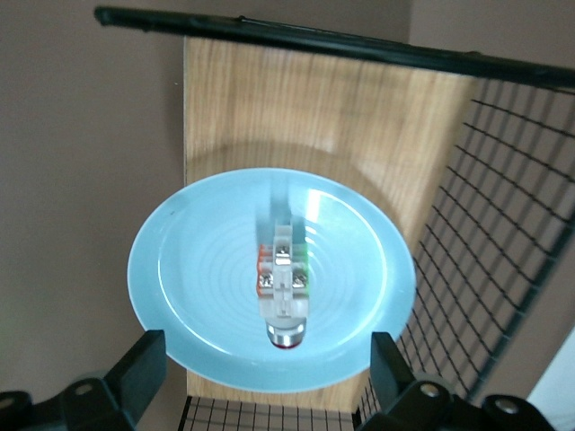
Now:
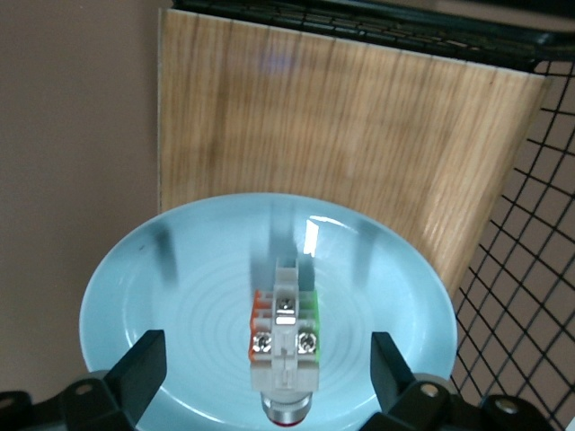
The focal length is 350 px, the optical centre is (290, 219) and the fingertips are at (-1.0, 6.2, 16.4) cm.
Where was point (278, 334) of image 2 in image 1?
[277, 272]
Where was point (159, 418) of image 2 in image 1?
[187, 353]
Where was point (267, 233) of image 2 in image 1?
[268, 200]
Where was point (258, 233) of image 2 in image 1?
[261, 200]
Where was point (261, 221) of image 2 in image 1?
[264, 190]
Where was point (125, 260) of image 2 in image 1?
[160, 223]
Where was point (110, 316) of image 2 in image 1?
[149, 268]
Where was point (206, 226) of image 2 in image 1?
[221, 195]
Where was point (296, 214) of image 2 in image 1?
[290, 184]
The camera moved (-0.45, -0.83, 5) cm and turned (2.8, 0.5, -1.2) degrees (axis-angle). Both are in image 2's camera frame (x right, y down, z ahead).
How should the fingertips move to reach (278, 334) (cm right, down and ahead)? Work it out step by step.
Match in image 1: (277, 272)
Lens distortion: small
Without the rotation = (277, 272) rotated by (-2.8, -0.5, 1.2) degrees = (273, 289)
Disparity in y = 289 − 334 = -45 px
Pixels from centre = 289 − 219 = 70 px
Depth = (focal length × move down − pixels from centre × move ahead) / disparity = (350 × (-0.83) − 70 × 5) / (-45) = (-290.5 − 350) / (-45) = -640.5 / (-45) = 14.2 cm
Right of the camera = (x − centre x) × depth / focal length = (278 − 290) × 14.2 / 350 = -0.5 cm
Down from the camera = (y − centre y) × depth / focal length = (334 − 219) × 14.2 / 350 = 4.7 cm
Offset = (right, down, depth) − fingertips = (-0.5, 4.7, 14.2) − (-1.0, 6.2, 16.4) = (0.5, -1.5, -2.2) cm
Would closing now pinch that exact spot? maybe
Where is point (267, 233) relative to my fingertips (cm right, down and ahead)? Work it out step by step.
Match in image 1: (268, 200)
Lens distortion: small, but the parallax is too slight for a reliable depth
Estimated depth ≈ 15.7 cm
Right of the camera = (x − centre x) × depth / focal length = (267 − 290) × 15.7 / 350 = -1.0 cm
Down from the camera = (y − centre y) × depth / focal length = (233 − 219) × 15.7 / 350 = 0.6 cm
Offset = (right, down, depth) − fingertips = (-1.0, 0.6, 15.7) − (-1.0, 6.2, 16.4) = (0.0, -5.6, -0.7) cm
Would closing now pinch that exact spot? no
